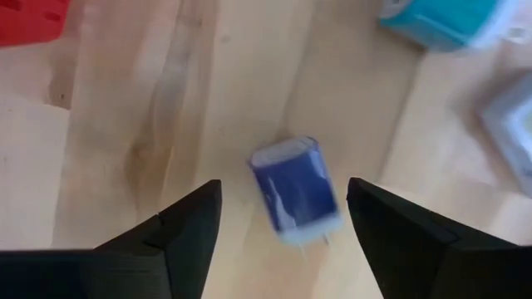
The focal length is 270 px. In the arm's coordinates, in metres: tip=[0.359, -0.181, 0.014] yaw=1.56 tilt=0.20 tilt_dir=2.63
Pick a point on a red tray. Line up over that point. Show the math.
Red tray: at (32, 17)
Going straight down, the gripper lands at: (290, 193)
Error right in the picture ~ -0.094 m
Error up in the picture ~ 0.066 m
Picture right, in the arm's axes = (cos(yaw), sin(yaw)) = (cos(1.56), sin(1.56)) = (0.011, 1.000)
Picture up, in the arm's axes = (-sin(yaw), cos(yaw)) = (-1.000, 0.011)
Move = error right * picture right + error up * picture up = -0.094 * (0.011, 1.000) + 0.066 * (-1.000, 0.011) = (-0.067, -0.093) m
Goal = tip + move = (0.359, -0.181) + (-0.067, -0.093) = (0.292, -0.274) m
Distance to move = sqrt((-0.067)**2 + (-0.093)**2) = 0.115 m
Lined up before moving (within 0.02 m)? 0.115 >= 0.02, so no
